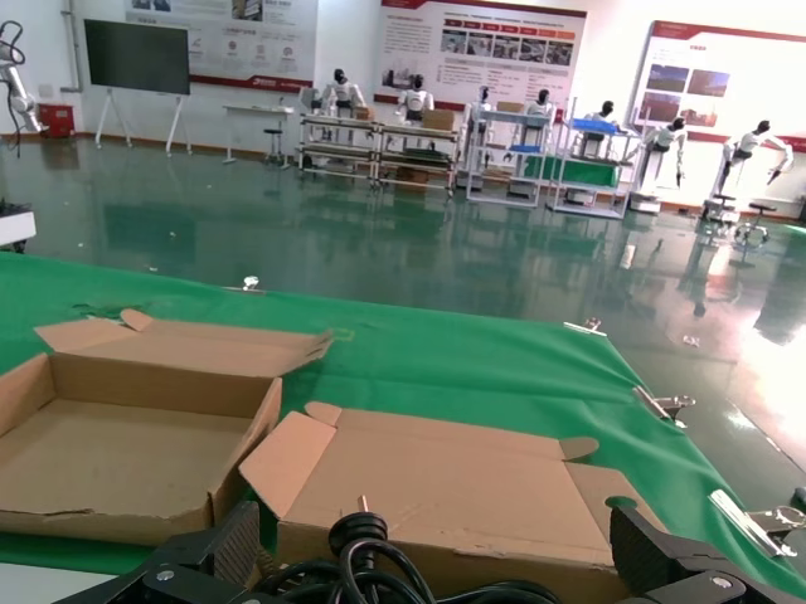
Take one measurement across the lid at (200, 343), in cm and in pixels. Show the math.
Physical size ≈ 31.1 cm
Edge pixels: (45, 325), (316, 358)
Size in the image = √((316 - 45)² + (358 - 325)²) = 273 px
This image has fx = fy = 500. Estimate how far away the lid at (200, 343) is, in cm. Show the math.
Depth = focal length · physical size / size in the image = 500 · 31.1 / 273 = 57.0 cm
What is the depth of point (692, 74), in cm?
606.9
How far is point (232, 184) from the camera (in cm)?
570.1
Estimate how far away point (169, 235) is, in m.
3.83
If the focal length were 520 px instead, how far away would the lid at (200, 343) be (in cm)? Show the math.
Depth = focal length · physical size / size in the image = 520 · 31.1 / 273 = 59.2 cm
